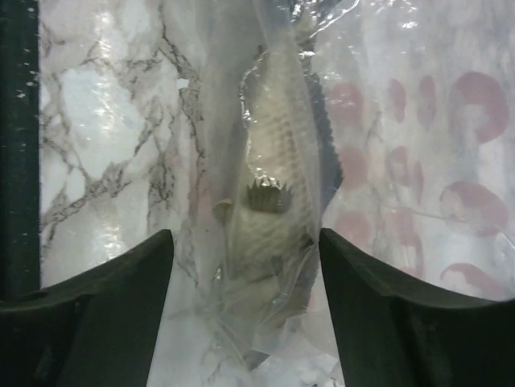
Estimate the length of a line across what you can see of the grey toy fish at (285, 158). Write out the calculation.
Actual size: about 20.2 cm
Opposite edges: (242, 359), (312, 36)
Size in pixels = sqrt((312 - 242)^2 + (359 - 36)^2) = 330 px
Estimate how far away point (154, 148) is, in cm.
17.7
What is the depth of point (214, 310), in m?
0.187
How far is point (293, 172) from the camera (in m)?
0.134
